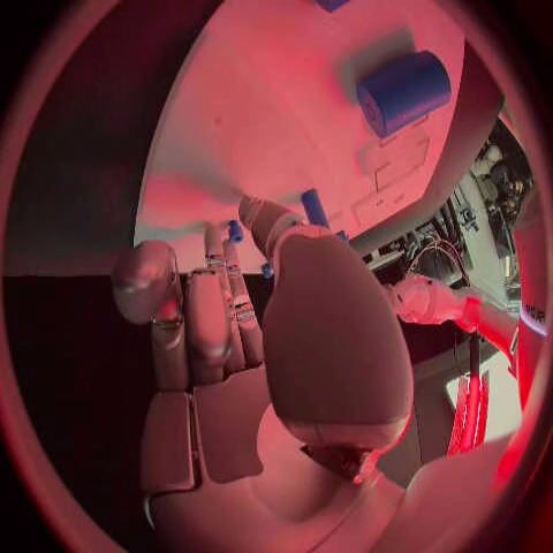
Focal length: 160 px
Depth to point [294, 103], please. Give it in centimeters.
6.8 centimeters.
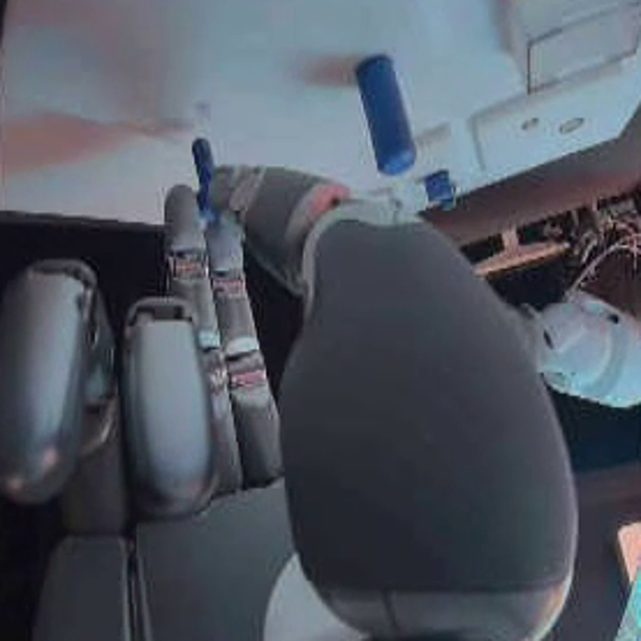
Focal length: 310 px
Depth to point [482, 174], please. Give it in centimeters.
26.9 centimeters.
